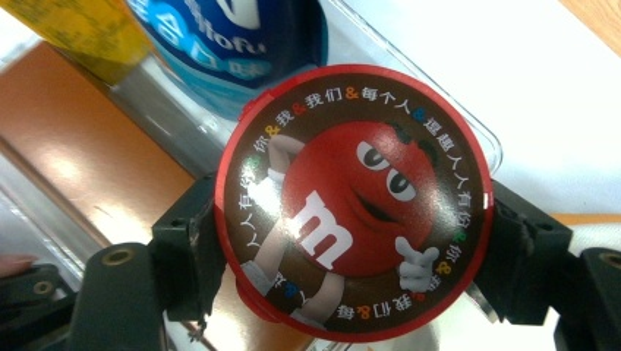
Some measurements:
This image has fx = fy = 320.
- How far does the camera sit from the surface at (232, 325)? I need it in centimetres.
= 13.3
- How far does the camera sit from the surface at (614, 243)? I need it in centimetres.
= 12.4
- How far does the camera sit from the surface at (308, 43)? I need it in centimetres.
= 8.0
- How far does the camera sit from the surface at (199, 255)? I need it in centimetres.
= 7.1
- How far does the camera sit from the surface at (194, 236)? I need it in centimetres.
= 6.9
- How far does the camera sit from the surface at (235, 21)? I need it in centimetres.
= 7.9
